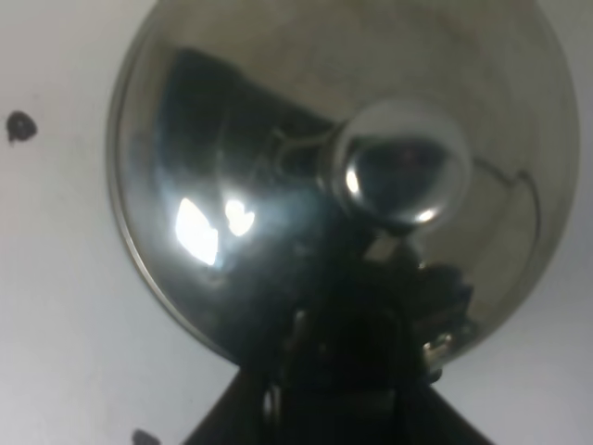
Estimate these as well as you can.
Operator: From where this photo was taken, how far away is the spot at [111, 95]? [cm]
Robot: 17.6 cm.
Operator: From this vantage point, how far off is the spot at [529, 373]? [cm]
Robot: 18.5 cm.
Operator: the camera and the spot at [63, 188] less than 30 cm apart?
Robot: Yes.
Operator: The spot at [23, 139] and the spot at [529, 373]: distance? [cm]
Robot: 17.7 cm.
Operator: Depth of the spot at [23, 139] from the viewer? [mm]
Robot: 174 mm.
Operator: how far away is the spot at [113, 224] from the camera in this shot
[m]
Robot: 0.175 m.
